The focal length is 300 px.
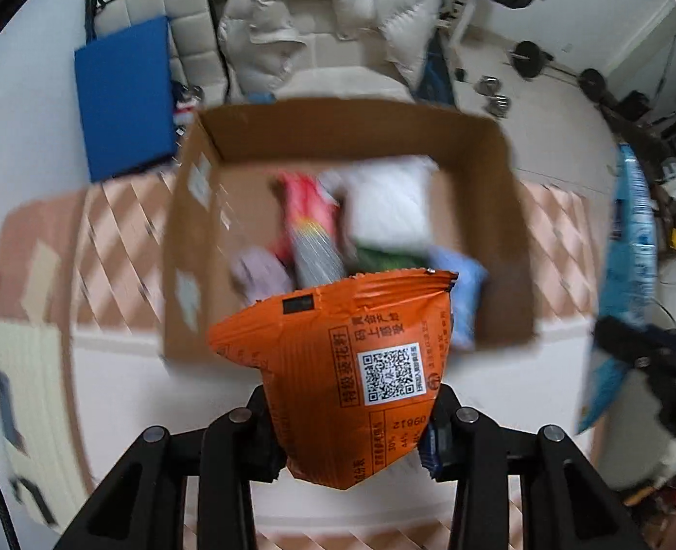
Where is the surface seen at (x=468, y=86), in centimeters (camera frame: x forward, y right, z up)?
(131.1, 71.4, 105.6)

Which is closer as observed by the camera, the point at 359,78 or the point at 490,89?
the point at 359,78

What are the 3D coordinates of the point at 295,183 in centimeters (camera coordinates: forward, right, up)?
(31.2, -4.6, 9.9)

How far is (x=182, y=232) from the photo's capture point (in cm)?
25.5

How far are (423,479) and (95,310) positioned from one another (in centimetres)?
47.6

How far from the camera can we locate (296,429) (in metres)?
0.073

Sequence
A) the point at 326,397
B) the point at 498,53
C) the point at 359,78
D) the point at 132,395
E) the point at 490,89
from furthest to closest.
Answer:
the point at 498,53, the point at 490,89, the point at 359,78, the point at 132,395, the point at 326,397

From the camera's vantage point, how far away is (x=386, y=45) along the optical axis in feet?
2.096

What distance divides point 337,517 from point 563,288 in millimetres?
453

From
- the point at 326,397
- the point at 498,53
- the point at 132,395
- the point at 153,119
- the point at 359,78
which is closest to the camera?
the point at 326,397

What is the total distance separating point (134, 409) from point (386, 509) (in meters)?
0.337

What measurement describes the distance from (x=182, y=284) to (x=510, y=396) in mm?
407

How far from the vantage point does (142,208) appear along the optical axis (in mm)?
335

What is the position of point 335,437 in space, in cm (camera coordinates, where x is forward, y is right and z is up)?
(7.3, -0.1, -4.4)

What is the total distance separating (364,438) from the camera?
7.3cm

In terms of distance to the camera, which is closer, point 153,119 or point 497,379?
point 497,379

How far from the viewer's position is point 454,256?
0.298 meters

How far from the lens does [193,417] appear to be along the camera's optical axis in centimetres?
29.0

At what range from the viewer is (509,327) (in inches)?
9.84

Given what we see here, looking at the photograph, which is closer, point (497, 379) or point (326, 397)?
point (326, 397)

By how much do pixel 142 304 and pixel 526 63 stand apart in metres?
2.199

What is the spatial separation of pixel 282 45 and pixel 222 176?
54.2cm

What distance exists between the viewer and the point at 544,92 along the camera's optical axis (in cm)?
143.0
